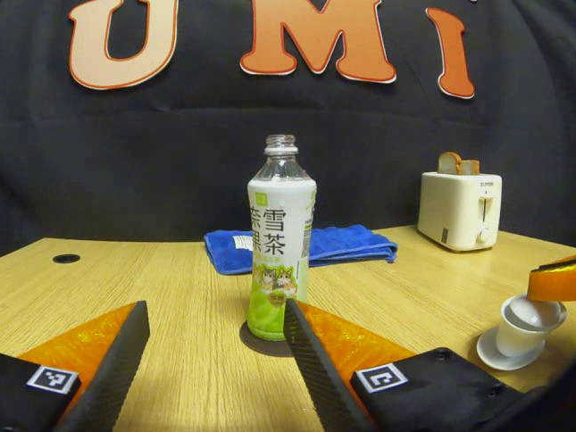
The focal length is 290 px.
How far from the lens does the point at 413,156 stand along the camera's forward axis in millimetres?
624

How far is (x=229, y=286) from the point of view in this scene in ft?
1.209

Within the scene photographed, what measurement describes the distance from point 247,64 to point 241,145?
0.597ft

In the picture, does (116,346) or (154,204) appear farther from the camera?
(154,204)

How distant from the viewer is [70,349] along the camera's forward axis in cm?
7.9

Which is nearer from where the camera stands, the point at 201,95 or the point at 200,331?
the point at 200,331

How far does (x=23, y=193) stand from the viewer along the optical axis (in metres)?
0.418

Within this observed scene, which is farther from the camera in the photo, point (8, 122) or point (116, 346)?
point (8, 122)

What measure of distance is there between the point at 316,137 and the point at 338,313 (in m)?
0.381

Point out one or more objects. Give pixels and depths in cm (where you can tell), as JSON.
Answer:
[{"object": "water bottle", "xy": [280, 241]}, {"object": "blue towel", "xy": [346, 245], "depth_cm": 48.8}, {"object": "teacup", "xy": [521, 326]}]

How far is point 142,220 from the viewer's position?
0.515m

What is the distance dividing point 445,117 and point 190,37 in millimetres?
625

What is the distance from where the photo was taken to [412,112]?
1.901ft

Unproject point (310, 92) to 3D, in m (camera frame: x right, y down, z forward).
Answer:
(0.055, -0.268, 0.510)

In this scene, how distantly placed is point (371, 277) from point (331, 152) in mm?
293

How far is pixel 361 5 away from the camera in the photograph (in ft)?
1.555

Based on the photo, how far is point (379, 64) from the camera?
1.705 ft

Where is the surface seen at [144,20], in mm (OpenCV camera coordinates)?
(-273, -468, 406)
